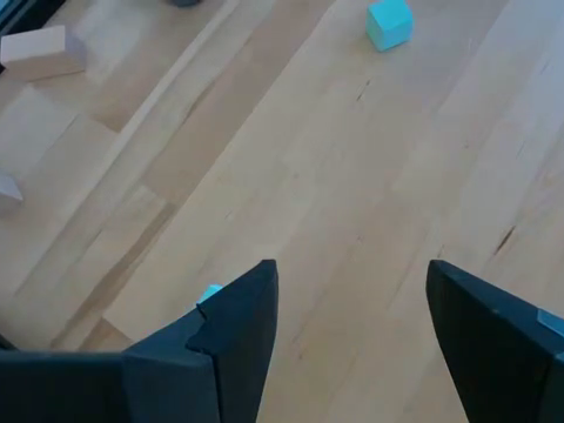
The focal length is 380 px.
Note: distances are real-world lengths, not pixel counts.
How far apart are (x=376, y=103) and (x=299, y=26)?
0.110 meters

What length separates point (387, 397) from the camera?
0.275m

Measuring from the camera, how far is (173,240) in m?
0.327

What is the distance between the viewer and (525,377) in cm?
5.8

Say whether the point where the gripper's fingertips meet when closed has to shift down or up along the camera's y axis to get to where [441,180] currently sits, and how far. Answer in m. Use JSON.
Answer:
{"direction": "up", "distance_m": 0.046}

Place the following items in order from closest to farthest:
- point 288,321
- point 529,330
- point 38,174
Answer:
1. point 529,330
2. point 288,321
3. point 38,174

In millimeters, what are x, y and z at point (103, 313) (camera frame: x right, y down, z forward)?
(-144, 83, 318)

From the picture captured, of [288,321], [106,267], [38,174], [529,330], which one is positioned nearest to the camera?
[529,330]

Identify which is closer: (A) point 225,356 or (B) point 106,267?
(A) point 225,356

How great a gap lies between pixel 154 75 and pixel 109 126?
0.063 meters

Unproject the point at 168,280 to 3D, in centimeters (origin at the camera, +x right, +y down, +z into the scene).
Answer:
(-9.2, 5.6, 31.9)

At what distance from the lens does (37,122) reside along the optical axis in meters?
0.373

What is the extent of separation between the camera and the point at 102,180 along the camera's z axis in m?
0.349

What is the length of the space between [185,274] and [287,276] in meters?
0.084

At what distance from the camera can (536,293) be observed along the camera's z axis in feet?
0.916

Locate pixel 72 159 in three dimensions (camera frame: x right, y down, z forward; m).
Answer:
(-0.189, -0.047, 0.358)

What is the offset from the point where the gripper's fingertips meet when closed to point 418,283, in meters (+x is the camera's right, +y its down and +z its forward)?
(0.089, 0.037, 0.184)

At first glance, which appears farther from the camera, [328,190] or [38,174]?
[38,174]

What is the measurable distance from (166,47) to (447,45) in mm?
266

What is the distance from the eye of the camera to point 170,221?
331 mm

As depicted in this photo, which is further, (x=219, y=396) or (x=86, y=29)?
(x=86, y=29)

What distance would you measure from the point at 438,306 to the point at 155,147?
311mm

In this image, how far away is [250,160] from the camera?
1.102 feet

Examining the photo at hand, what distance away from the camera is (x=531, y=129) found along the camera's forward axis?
0.311 meters

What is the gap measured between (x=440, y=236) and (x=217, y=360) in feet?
0.902

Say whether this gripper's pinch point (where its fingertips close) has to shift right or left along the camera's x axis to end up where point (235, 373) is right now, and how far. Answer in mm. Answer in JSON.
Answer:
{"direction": "left", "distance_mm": 27}

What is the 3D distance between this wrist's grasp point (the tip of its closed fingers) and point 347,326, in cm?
19.8
